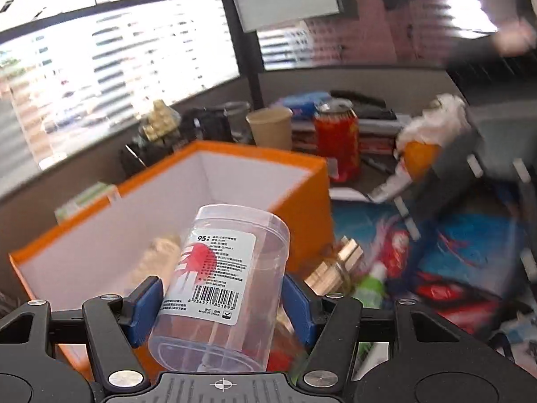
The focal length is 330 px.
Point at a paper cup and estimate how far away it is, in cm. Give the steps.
Pixel: (270, 127)
Edges: (250, 128), (292, 127)
Size in pixels = √((292 − 250)² + (128 − 127)²) = 42 px
Real size ≈ 6.8 cm
Distance from the camera = focal length × real size / size in pixels = 330 × 6.8 / 42 = 53.4 cm
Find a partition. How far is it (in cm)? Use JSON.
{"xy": [357, 4], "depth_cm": 53.0}
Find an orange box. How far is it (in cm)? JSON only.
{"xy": [308, 200], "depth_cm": 30.1}
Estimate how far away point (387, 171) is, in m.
0.465
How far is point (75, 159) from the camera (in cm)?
46.8
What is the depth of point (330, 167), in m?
0.464
